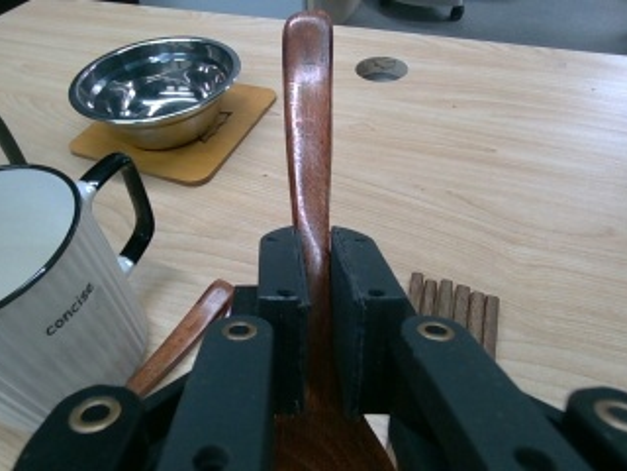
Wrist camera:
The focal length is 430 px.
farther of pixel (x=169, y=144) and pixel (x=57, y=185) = pixel (x=169, y=144)
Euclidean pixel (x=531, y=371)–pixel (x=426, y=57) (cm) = 32.3
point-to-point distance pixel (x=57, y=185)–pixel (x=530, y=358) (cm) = 23.6
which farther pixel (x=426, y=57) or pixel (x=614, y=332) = pixel (x=426, y=57)
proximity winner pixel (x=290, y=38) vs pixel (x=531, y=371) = pixel (x=290, y=38)
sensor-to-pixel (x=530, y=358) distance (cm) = 22.0
